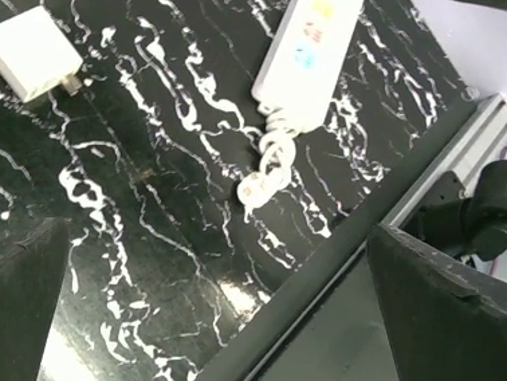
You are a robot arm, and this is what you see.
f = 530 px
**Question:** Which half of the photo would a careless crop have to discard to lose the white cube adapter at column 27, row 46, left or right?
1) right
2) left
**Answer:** 2) left

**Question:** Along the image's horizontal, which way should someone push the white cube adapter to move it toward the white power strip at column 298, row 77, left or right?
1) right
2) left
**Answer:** 1) right

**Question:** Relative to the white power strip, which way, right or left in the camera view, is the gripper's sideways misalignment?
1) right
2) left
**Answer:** 2) left

